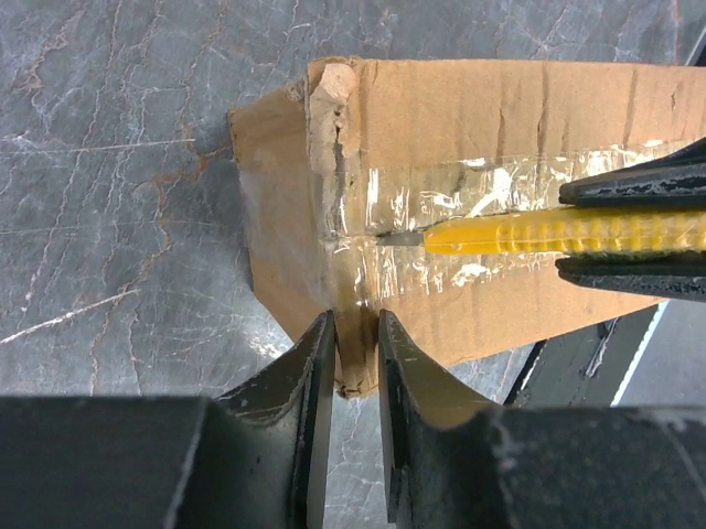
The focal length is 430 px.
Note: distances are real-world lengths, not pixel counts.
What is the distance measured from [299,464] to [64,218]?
0.22 m

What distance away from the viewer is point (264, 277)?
23.9 cm

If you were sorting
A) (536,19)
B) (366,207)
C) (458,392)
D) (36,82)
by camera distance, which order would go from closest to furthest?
(458,392), (366,207), (36,82), (536,19)

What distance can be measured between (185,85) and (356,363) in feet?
0.60

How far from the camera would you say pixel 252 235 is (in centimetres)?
24.8

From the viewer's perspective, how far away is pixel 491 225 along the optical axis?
0.385 ft

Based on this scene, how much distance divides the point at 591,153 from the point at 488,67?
5.2cm

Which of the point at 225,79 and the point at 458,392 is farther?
the point at 225,79

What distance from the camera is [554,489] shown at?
3.0cm

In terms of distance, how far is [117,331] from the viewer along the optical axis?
238 mm

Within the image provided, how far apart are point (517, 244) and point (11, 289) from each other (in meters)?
0.24

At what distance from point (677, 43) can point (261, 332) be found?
17.17 inches

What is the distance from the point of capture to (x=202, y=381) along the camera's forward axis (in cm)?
26.1

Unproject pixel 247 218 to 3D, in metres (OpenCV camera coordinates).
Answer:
(-0.065, -0.027, 0.250)

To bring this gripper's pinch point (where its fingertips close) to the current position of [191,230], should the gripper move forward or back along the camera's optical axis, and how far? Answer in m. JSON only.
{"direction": "forward", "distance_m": 0.096}

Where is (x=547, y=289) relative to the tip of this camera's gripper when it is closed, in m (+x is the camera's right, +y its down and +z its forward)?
(0.073, -0.010, 0.014)

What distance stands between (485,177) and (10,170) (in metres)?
0.22

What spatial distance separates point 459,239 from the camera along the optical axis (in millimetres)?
122

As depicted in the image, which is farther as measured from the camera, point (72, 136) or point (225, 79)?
point (225, 79)

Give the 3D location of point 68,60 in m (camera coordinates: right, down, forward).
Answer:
(-0.143, -0.102, 0.211)

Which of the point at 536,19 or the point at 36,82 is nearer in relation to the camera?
the point at 36,82

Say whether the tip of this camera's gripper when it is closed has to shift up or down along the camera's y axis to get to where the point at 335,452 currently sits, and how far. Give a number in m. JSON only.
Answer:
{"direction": "down", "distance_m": 0.113}

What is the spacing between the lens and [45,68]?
20.8 centimetres

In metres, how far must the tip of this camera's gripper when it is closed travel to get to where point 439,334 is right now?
0.03

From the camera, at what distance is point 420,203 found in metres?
0.14

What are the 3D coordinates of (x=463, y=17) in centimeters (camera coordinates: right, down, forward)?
(7.2, -17.1, 29.4)

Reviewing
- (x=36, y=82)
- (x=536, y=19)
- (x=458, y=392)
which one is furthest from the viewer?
(x=536, y=19)
